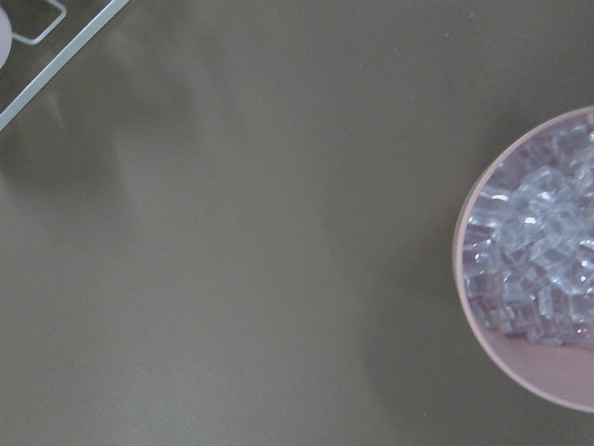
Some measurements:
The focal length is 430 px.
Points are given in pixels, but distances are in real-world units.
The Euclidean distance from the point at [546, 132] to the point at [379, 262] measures 6 in.
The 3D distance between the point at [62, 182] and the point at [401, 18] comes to 13 in.
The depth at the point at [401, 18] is 14 in.
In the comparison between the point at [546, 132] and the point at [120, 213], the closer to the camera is the point at [546, 132].
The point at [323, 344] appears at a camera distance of 15 in.
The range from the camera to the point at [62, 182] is 15 in.
